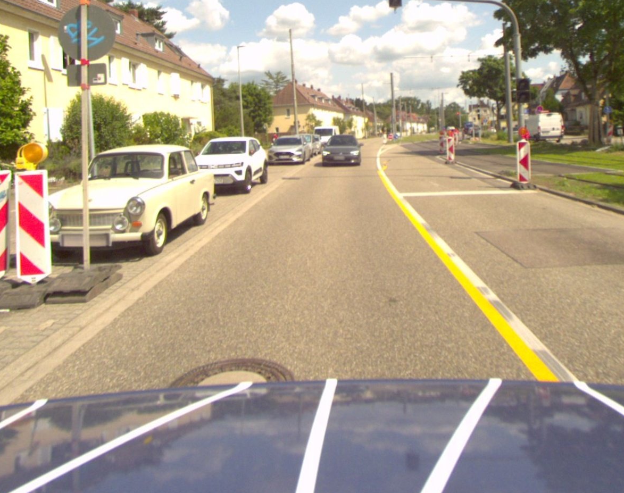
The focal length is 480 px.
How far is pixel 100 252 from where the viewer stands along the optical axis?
607cm

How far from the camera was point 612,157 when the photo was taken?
71.2 feet

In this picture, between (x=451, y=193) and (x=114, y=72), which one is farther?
(x=114, y=72)

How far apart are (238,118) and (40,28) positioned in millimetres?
27503

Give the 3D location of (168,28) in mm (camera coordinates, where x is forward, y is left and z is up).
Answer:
(39497, 12475, 18695)

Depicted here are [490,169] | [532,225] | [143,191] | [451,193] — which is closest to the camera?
[143,191]

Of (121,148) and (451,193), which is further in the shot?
(121,148)

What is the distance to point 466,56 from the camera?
36.3 metres

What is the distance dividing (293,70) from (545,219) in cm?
4019

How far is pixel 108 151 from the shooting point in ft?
62.4

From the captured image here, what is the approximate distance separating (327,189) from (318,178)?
3.35m

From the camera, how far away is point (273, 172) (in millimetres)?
20367

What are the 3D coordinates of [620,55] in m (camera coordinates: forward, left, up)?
(28.99, -20.30, 12.30)

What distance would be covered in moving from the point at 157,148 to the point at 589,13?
2526 centimetres

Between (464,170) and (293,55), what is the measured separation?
1212 inches

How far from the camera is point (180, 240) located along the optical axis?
26.8ft

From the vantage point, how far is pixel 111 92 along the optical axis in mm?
22754

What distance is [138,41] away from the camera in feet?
88.2

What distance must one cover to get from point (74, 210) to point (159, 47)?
2770 cm

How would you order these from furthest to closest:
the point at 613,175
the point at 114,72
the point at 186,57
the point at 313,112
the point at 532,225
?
the point at 313,112 > the point at 186,57 > the point at 114,72 > the point at 613,175 > the point at 532,225

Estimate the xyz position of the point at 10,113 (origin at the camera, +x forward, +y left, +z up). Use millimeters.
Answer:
(12508, 7850, 3487)

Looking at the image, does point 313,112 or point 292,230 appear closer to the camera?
point 292,230

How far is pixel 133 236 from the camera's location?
604cm
